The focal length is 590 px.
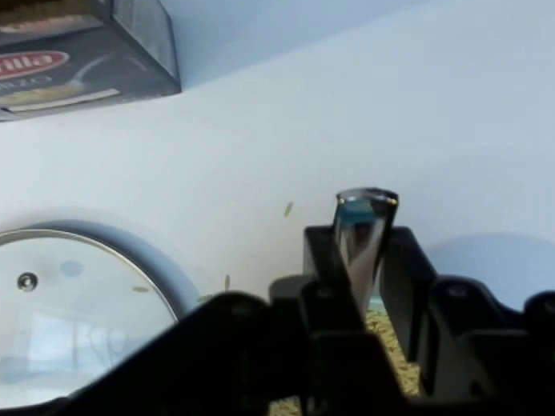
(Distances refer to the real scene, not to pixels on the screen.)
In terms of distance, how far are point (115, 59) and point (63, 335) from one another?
0.549 feet

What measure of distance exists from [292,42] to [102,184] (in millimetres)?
130

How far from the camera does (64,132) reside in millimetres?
321

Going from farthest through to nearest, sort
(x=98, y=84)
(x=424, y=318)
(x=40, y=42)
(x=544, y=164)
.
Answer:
(x=544, y=164) → (x=98, y=84) → (x=40, y=42) → (x=424, y=318)

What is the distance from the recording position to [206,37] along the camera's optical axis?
1.046 ft

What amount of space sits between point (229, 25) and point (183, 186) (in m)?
0.091

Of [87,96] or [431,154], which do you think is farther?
[431,154]

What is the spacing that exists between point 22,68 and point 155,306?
15.0 cm

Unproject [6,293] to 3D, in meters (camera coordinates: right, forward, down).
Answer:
(-0.150, 0.320, 0.047)

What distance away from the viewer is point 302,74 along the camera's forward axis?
31.9 cm

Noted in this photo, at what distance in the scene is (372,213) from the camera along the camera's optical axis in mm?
161

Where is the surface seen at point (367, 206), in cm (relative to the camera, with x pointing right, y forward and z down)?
(2.5, 16.2, -0.1)

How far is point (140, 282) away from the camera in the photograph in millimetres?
318

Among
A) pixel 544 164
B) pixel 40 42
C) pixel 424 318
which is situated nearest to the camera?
pixel 424 318

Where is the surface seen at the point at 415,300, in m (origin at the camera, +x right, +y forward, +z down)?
(0.031, 0.136, 0.021)

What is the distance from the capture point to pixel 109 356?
32.0 cm

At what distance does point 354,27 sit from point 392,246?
0.638 feet

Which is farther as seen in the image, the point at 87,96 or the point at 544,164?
the point at 544,164

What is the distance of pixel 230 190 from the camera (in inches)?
12.62

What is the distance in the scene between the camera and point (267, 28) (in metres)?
0.318

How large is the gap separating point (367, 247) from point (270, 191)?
16.4cm

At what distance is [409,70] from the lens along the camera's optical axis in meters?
0.318

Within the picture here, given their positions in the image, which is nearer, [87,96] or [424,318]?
[424,318]
